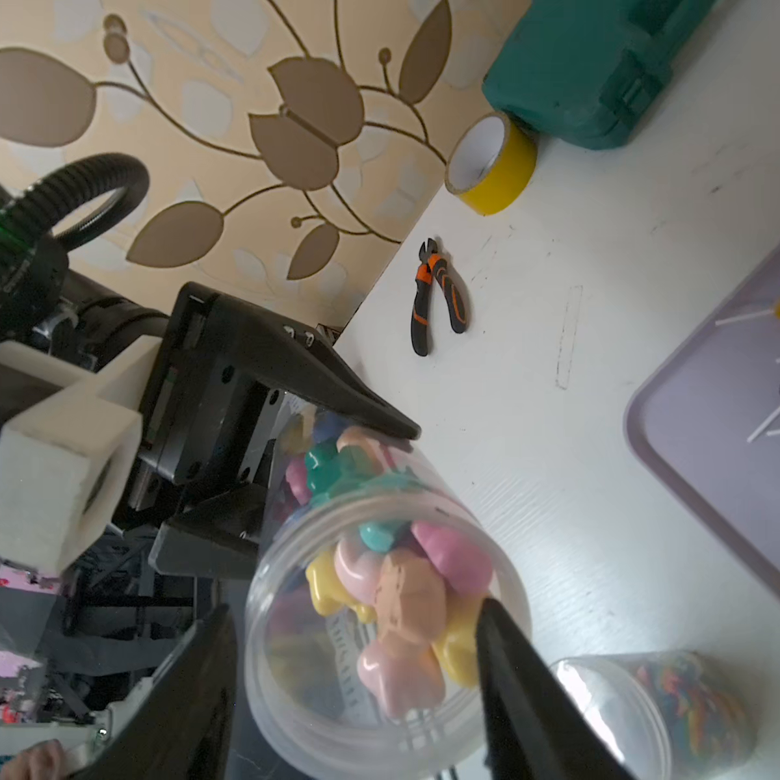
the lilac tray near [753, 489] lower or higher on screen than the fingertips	higher
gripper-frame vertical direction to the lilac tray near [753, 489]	down
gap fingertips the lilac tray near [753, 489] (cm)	28.5
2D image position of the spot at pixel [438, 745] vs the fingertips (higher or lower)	lower
